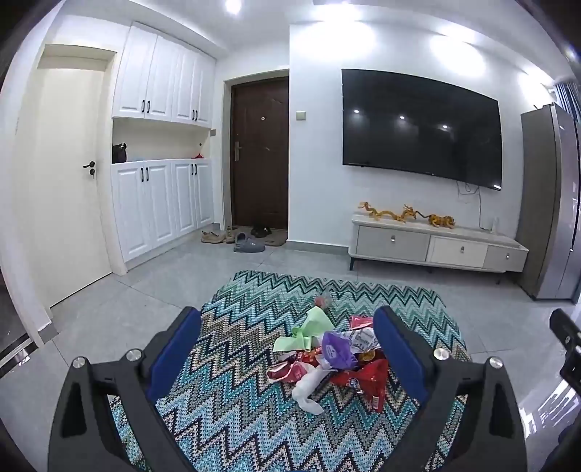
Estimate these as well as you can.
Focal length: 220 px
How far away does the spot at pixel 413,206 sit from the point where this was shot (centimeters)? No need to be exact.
168 centimeters
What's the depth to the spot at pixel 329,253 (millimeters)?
2043 millimeters
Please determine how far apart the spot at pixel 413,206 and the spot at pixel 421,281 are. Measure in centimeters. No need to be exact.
64 centimeters
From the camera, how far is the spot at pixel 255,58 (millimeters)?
1963 millimeters
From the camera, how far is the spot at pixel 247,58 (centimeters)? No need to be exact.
199 centimeters
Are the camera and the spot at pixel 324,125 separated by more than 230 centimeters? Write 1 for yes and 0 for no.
0
